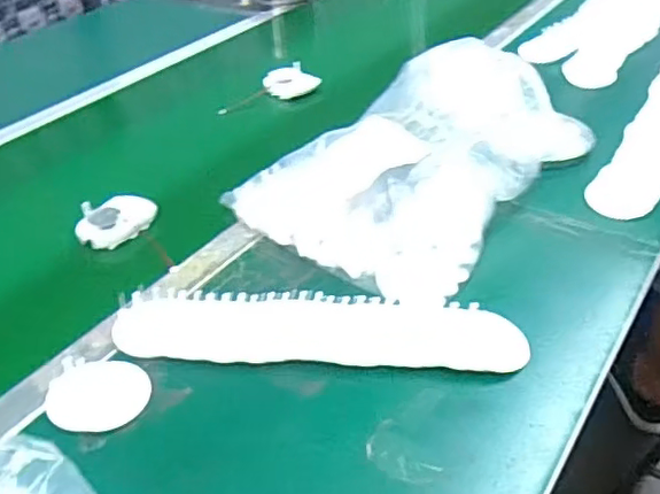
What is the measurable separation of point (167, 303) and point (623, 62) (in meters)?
0.768

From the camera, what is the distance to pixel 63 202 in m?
0.724

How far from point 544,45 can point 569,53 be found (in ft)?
0.130

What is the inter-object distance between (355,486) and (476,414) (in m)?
0.108

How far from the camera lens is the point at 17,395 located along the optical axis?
0.518 meters

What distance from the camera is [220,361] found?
542 mm

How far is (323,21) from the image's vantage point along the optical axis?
4.605 feet

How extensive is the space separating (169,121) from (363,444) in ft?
1.707

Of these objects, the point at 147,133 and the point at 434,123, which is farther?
the point at 147,133

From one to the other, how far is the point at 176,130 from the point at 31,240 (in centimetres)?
23.1

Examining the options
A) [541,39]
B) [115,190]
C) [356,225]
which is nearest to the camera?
[356,225]

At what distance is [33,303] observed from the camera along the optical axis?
0.690 metres

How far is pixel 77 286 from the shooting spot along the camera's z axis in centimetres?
71.3

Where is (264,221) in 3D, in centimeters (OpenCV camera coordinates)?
(-6.6, -2.6, 68.3)

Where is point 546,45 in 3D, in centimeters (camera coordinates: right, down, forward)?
(33.1, -30.7, 103.0)

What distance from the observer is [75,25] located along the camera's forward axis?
2267 millimetres

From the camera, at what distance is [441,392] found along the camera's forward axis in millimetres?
514

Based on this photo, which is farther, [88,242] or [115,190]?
[115,190]

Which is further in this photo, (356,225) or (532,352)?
(356,225)

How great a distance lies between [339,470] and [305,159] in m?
0.338

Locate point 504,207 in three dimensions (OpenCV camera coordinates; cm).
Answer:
(17.8, -4.0, 68.9)

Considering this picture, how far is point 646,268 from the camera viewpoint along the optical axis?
0.624 meters

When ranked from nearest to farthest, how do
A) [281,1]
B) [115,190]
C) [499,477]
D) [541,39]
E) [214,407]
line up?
1. [499,477]
2. [214,407]
3. [115,190]
4. [541,39]
5. [281,1]
